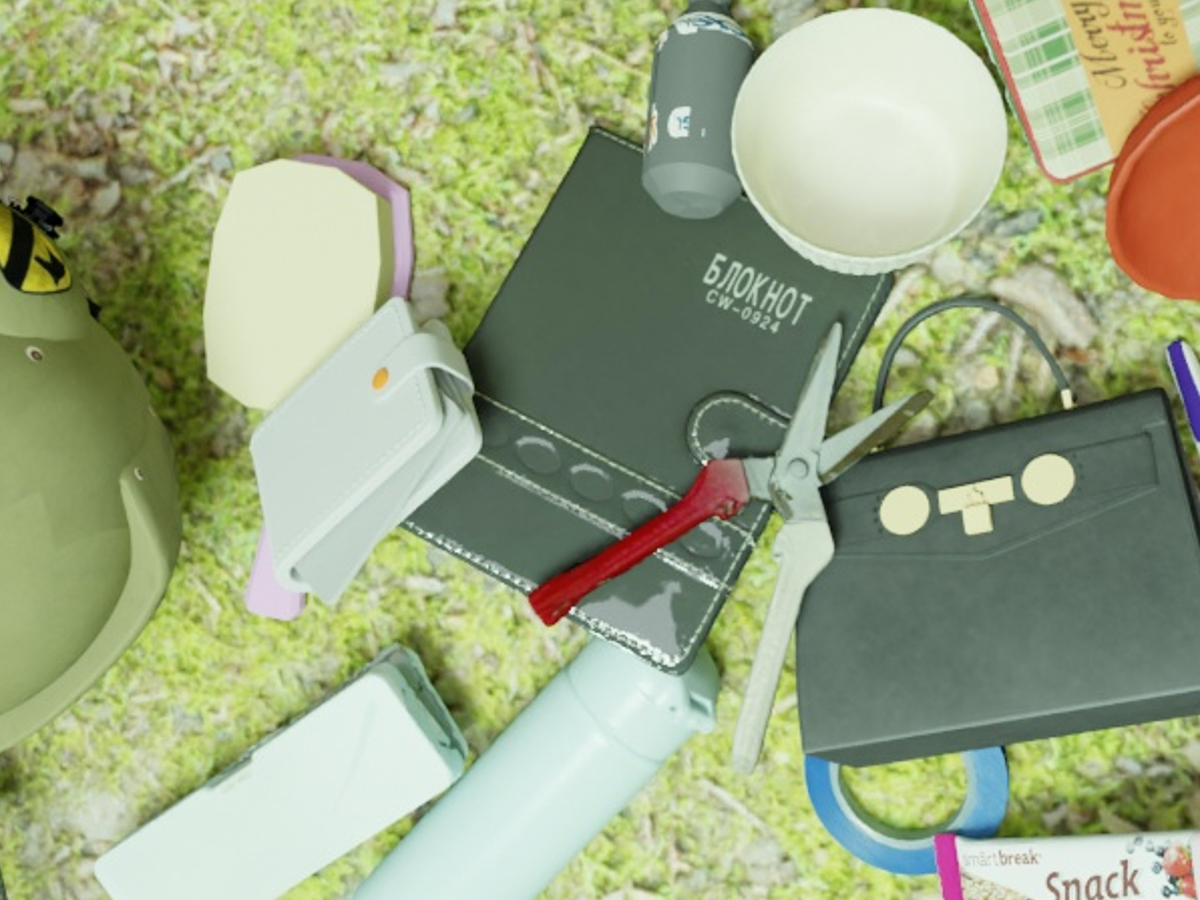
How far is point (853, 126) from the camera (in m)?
0.771
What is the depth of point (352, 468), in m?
0.787
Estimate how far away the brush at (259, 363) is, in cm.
88.8
